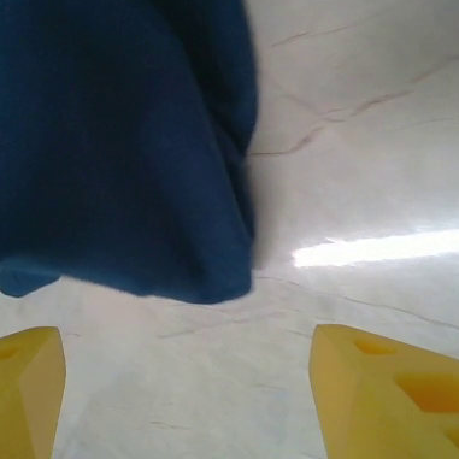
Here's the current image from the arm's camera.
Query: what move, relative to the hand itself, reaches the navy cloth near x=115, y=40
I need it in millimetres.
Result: left 20 mm, up 46 mm, forward 72 mm
